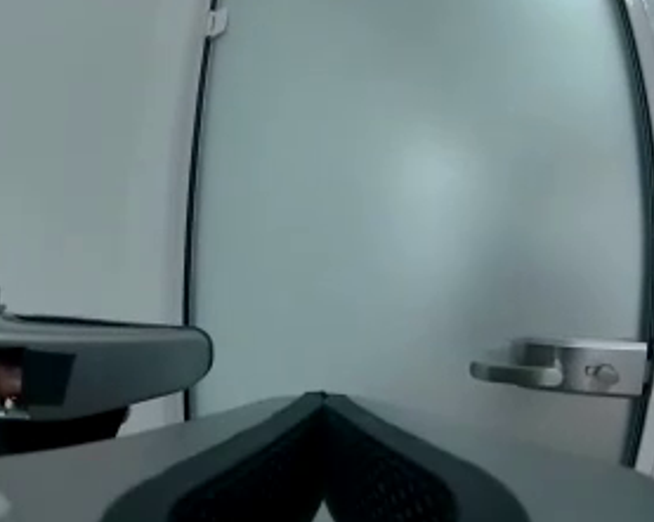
Between the spot at pixel [76, 213] and the handle seen at [563, 369], which is nearer the lens?
the handle seen at [563, 369]
Which is farther from the spot the photo was taken from, the spot at pixel [355, 305] or the spot at pixel [60, 258]?
the spot at pixel [60, 258]
Order the spot at pixel [440, 102] and the spot at pixel [149, 211] by distance to the camera: which is closest?
the spot at pixel [440, 102]
Depth check: is the spot at pixel [534, 258] in front of the spot at pixel [284, 388] from the camera's point of view?
yes
How distant is the spot at pixel [149, 211] from the handle seen at [563, 369] in cm? No need to be exact.
84 centimetres
what is distance between the spot at pixel [76, 213] and the spot at pixel [284, 388]
In cm, please. No need to be exact.
60 centimetres
Can you measure the spot at pixel [534, 258] to the spot at pixel [440, 102] in cm? No need to be exact.
26 centimetres
